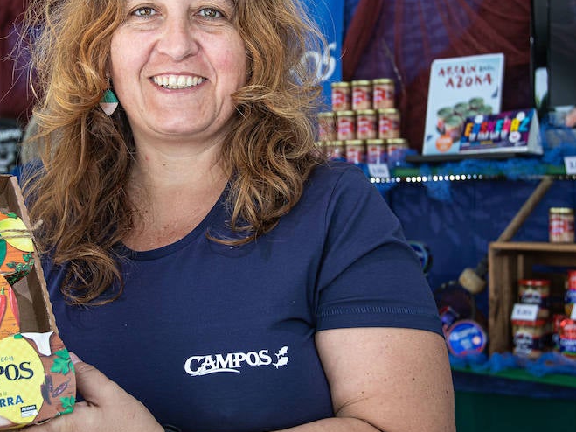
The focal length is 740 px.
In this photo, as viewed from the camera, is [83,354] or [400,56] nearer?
[83,354]

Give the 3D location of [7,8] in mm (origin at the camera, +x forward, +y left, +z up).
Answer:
(4496, 1760, 1301)

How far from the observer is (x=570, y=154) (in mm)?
2772

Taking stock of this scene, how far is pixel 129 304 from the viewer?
1074 mm

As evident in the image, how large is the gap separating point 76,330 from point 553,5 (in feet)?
7.90

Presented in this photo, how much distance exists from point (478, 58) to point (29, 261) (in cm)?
258

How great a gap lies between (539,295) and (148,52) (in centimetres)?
218

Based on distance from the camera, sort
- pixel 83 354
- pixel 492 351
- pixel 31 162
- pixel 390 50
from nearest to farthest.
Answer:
pixel 83 354
pixel 31 162
pixel 492 351
pixel 390 50

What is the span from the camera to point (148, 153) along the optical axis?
123 centimetres

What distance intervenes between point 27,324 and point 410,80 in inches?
107

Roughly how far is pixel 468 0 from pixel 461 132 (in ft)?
2.04

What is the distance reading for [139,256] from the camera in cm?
112

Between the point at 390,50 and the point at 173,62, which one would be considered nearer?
the point at 173,62

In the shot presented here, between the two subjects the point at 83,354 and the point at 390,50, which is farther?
the point at 390,50

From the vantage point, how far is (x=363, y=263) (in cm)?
101

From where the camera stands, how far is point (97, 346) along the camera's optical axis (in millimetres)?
1066

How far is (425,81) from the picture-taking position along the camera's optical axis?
3.34m

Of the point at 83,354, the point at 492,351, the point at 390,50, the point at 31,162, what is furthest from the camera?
the point at 390,50

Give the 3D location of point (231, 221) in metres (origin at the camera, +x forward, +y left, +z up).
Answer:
(1.09, 0.08, -0.01)

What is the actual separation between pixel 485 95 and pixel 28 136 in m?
2.10

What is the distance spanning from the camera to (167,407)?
3.31ft

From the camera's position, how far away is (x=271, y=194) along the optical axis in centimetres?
110

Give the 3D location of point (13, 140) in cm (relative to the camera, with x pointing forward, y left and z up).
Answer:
(441, 167, 46)
